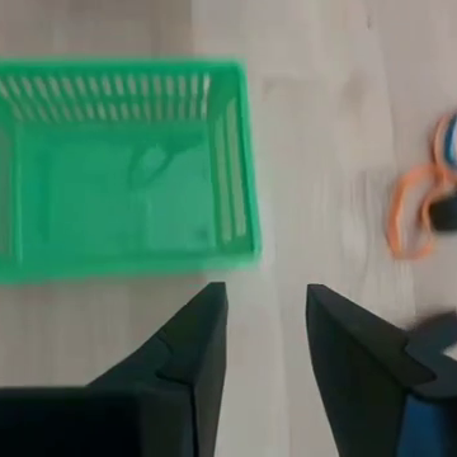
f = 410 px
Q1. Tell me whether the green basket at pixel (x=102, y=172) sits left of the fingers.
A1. yes

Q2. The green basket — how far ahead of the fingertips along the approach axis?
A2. around 160 mm

